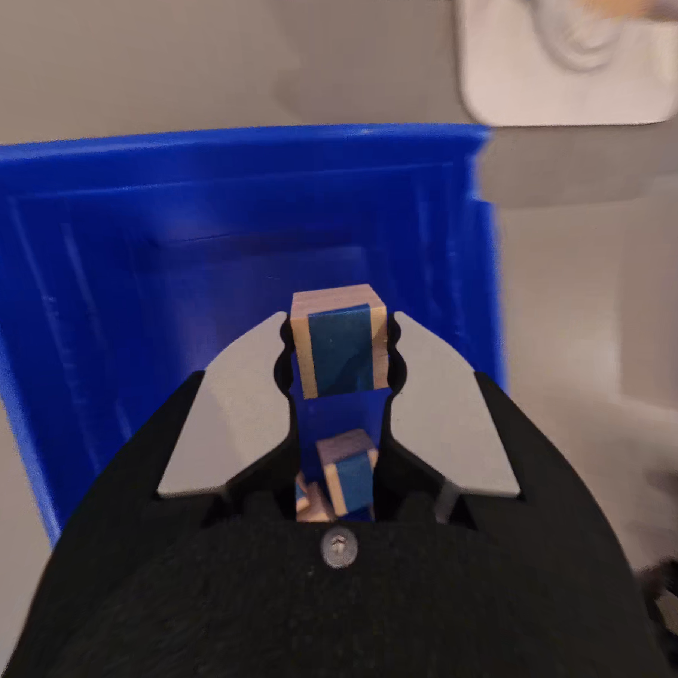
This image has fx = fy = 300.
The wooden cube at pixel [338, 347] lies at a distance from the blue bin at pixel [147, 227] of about 0.139 metres.
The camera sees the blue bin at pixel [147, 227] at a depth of 0.176 metres.
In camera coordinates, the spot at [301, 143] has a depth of 0.126 metres.
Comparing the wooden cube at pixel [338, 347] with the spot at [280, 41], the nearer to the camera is the wooden cube at pixel [338, 347].
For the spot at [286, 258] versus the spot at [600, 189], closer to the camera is the spot at [286, 258].
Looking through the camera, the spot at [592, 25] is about 0.241 metres away.
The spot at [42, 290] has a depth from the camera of 0.129 metres.
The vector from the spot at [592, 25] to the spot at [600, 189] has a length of 0.128 metres.
